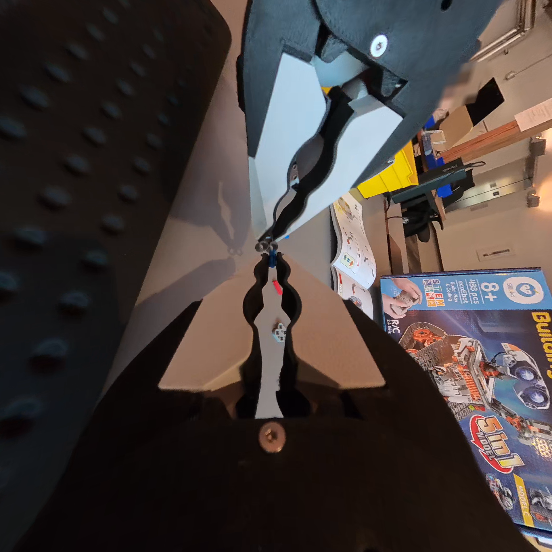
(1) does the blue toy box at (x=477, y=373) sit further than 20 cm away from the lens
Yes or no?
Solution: yes
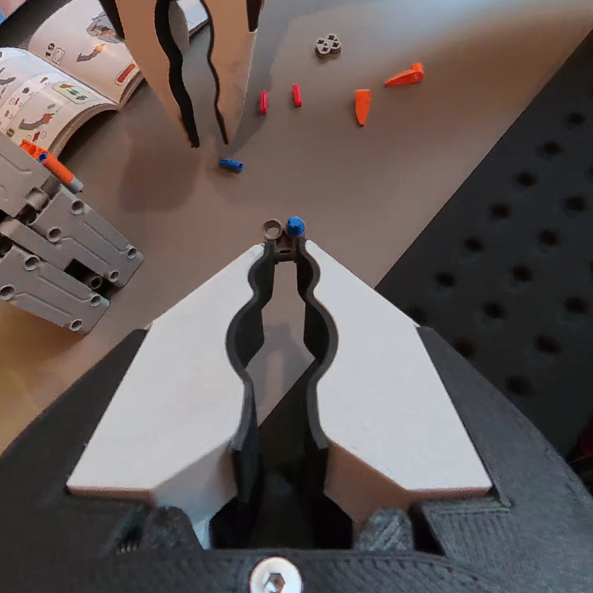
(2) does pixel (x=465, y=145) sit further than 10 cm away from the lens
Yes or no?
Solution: yes
